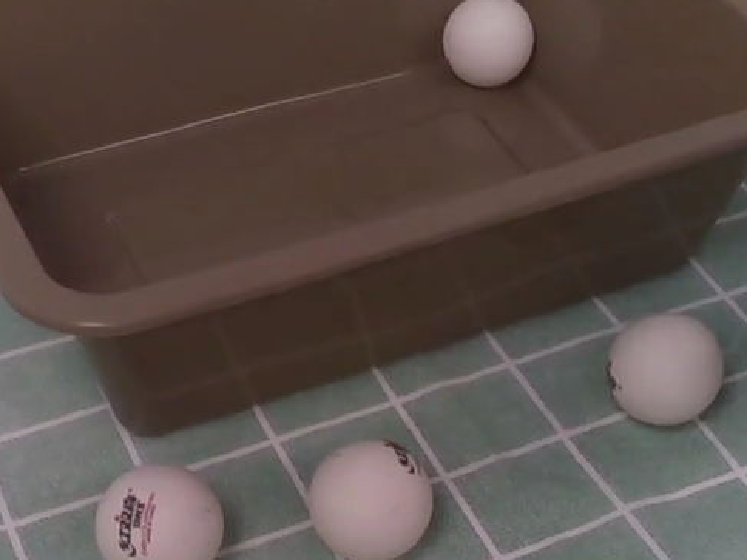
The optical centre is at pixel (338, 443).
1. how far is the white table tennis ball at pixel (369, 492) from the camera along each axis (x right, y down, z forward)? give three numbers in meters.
(0.010, 0.015, 0.429)
